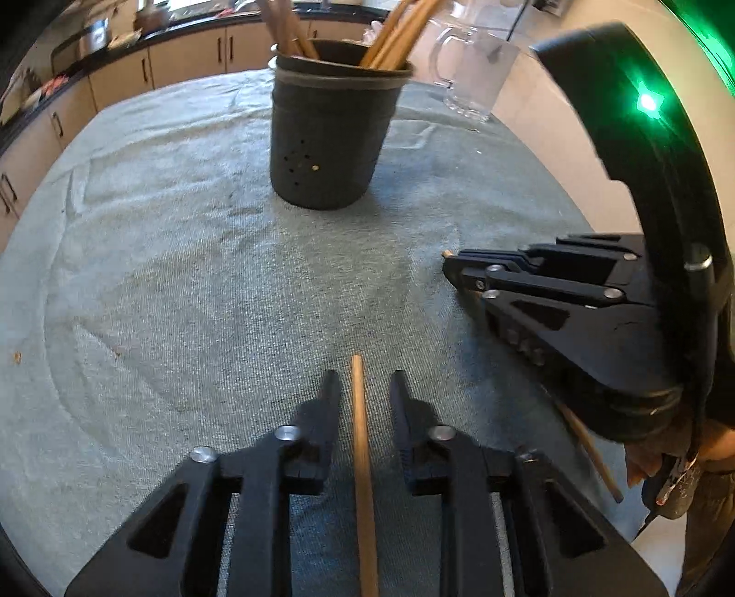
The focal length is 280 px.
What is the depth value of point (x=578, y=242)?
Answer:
Looking through the camera, point (x=578, y=242) is about 0.120m away.
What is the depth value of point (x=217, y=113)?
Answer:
Measured from the camera, point (x=217, y=113) is 0.227m away.
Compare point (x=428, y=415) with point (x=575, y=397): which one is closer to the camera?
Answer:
Checking point (x=428, y=415) against point (x=575, y=397), the one with less depth is point (x=575, y=397).
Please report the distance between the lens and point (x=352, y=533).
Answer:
The camera sees point (x=352, y=533) at a depth of 0.096m.
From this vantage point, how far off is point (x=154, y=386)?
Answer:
The camera sees point (x=154, y=386) at a depth of 0.107m.
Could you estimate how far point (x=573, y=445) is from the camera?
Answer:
In this image, the depth of point (x=573, y=445) is roughly 0.132m.
